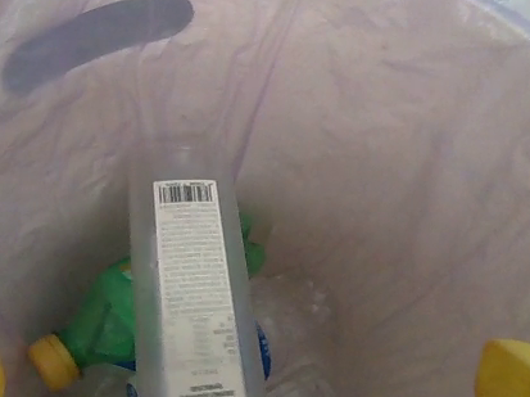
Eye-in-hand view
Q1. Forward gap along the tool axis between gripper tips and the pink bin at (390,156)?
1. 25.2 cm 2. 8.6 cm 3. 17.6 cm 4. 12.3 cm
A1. 3

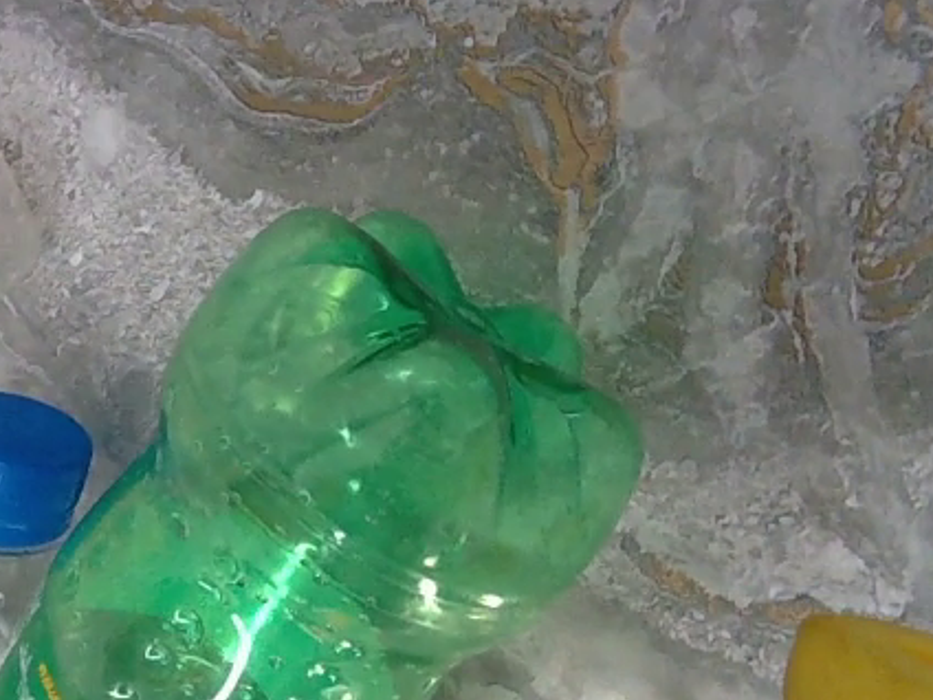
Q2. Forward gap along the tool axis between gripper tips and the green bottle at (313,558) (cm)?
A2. 1.2 cm.

